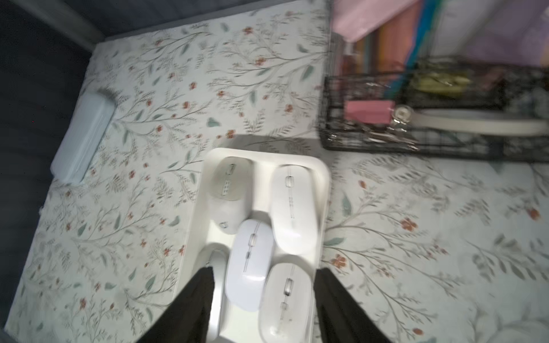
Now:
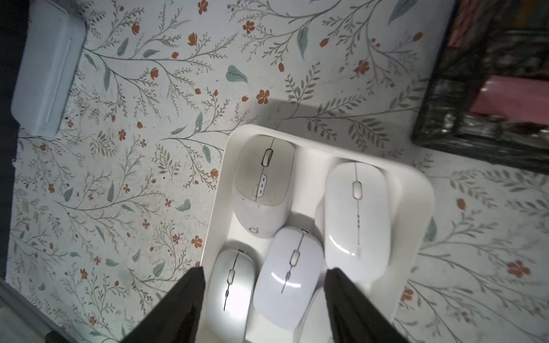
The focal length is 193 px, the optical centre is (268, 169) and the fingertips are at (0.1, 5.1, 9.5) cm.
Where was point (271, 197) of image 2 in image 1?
[233, 194]
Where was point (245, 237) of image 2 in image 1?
[219, 237]
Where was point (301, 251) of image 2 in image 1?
[257, 234]
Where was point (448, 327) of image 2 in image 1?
[375, 284]
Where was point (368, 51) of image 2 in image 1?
[290, 98]
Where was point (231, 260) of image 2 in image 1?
[207, 256]
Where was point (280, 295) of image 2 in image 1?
[244, 275]
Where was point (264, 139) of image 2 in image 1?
[230, 159]
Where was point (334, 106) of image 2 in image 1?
[274, 133]
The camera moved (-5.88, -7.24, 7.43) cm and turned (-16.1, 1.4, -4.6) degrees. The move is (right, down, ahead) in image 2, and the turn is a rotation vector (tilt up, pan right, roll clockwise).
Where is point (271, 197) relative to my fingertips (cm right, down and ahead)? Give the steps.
Match in image 1: (233, 194)
Lens distortion: small
Corrected for the turn = (233, 194) rotated by (16.1, -1.4, 4.6) degrees = (228, 136)
Parallax in y = 136 - 197 = -61 px
Pixels from centre = 136 - 169 = -33 px
Depth = (focal length · move down - pixels from centre · move ahead) / parallax = (193 · (-7.24) - (-33) · 7.43) / (-61) = (-1397.32 - (-245.19)) / (-61) = -1152.13 / (-61) = 18.9 cm
Right of the camera ≈ 0.3 cm
Down from the camera ≈ 2.5 cm
Offset = (right, down, depth) - fingertips = (0.3, 2.5, 18.9) - (0.1, 5.1, 9.5) = (0.2, -2.6, 9.4) cm
If I closed now, would that point be between the fingertips? no
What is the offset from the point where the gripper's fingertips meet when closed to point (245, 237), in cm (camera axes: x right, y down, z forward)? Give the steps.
Match in image 1: (219, 237)
Lens distortion: small
Corrected for the turn = (219, 237) rotated by (16.1, -1.4, 4.6) degrees = (214, 176)
Parallax in y = 176 - 237 = -61 px
Pixels from centre = 176 - 169 = 7 px
Depth = (focal length · move down - pixels from centre · move ahead) / parallax = (193 · (-7.24) - 7 · 7.43) / (-61) = (-1397.32 - 52.01) / (-61) = -1449.33 / (-61) = 23.8 cm
Right of the camera ≈ -2.9 cm
Down from the camera ≈ 7.8 cm
Offset = (right, down, depth) - fingertips = (-2.9, 7.8, 23.8) - (0.1, 5.1, 9.5) = (-3.0, 2.7, 14.3) cm
If I closed now, would that point be between the fingertips? no
